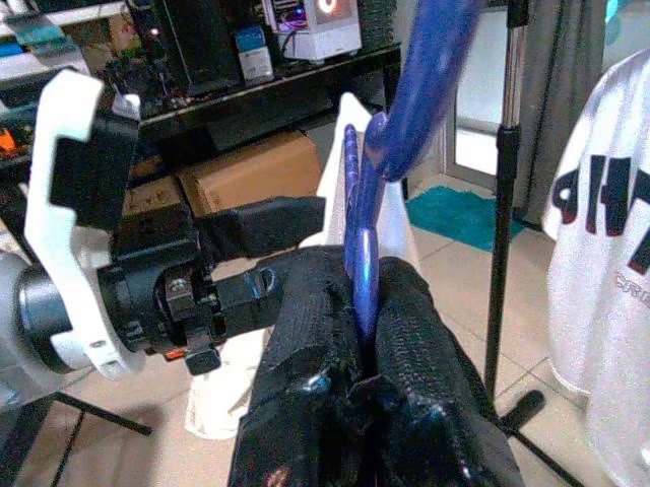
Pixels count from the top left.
pixel x=33, y=387 depth (centimeters): 15.1
Euclidean pixel x=33, y=387–pixel x=550, y=291 (centimeters): 64.9
farther from viewpoint pixel x=599, y=48 vs pixel x=439, y=327: pixel x=599, y=48
pixel x=599, y=48–pixel x=439, y=327 distance (centimeters): 128.2
point-to-point distance pixel x=140, y=288–pixel x=266, y=365 (centimeters): 10.0
depth margin pixel x=550, y=291 over pixel x=140, y=288 (centimeters): 47.3
camera-to-pixel x=384, y=149 distance (centimeters): 6.0
estimated depth of pixel x=266, y=365 (centimeters): 6.2
